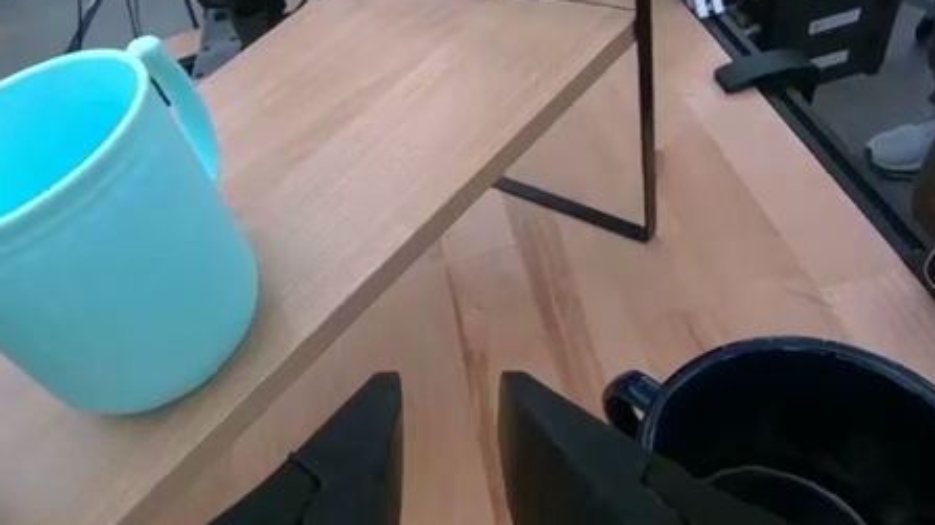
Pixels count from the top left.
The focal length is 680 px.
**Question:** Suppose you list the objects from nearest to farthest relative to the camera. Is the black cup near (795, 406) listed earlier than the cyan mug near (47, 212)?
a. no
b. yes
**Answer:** a. no

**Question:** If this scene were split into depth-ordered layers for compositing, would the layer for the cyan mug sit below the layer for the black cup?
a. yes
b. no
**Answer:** b. no

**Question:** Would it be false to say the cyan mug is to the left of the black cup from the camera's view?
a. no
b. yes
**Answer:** a. no

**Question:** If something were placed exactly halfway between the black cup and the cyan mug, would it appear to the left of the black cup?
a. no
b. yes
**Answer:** b. yes

